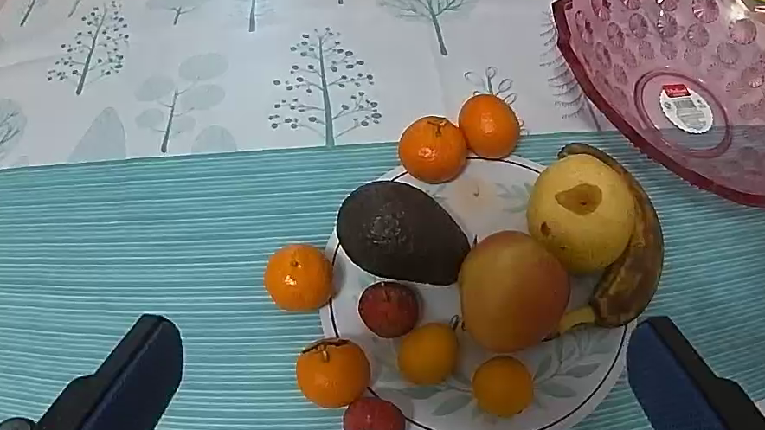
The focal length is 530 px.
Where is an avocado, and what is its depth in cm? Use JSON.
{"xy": [394, 230], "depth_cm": 29.5}
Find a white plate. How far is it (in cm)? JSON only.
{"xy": [576, 370], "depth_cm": 29.5}
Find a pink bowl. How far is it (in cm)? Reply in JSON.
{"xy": [711, 89], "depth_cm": 42.9}
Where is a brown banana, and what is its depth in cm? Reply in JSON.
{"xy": [629, 280], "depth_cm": 30.0}
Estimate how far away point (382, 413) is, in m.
0.254
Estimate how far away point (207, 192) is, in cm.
35.7
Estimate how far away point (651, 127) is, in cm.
40.0
